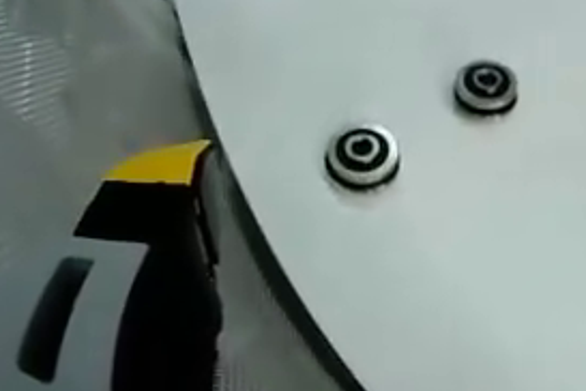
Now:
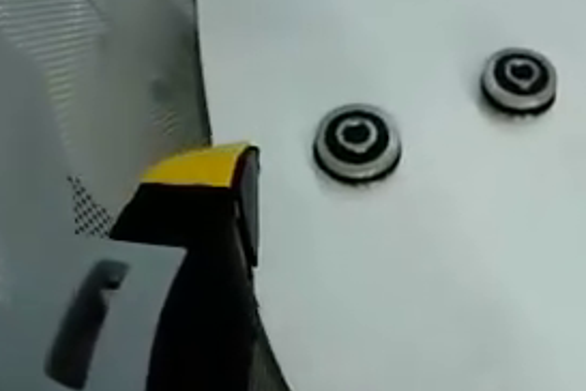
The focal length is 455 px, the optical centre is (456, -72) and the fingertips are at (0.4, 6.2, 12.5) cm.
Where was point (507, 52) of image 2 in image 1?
[473, 64]
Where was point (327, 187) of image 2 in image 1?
[340, 195]
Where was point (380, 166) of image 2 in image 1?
[384, 172]
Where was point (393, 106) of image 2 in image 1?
[382, 120]
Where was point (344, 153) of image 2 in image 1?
[353, 164]
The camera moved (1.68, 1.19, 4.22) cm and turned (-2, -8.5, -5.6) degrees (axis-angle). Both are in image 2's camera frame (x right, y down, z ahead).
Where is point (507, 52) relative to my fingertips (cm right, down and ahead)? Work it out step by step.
Same point in image 1: (473, 64)
Lens distortion: too large to triangulate
Depth ~ 25.4 cm
Right of the camera ~ 3.0 cm
Down from the camera ~ 7.2 cm
From the fingertips = (right, down, depth) - fingertips = (3.0, 7.2, 25.4) - (0.4, 6.2, 12.5) = (2.6, 1.0, 12.9) cm
Between the fingers? no
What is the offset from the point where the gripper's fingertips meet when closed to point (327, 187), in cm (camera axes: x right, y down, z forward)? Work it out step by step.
Same point in image 1: (340, 195)
Lens distortion: too large to triangulate
Depth ~ 18.9 cm
Right of the camera ~ -6.3 cm
Down from the camera ~ 12.6 cm
From the fingertips = (right, down, depth) - fingertips = (-6.3, 12.6, 18.9) - (0.4, 6.2, 12.5) = (-6.7, 6.4, 6.4) cm
Between the fingers? no
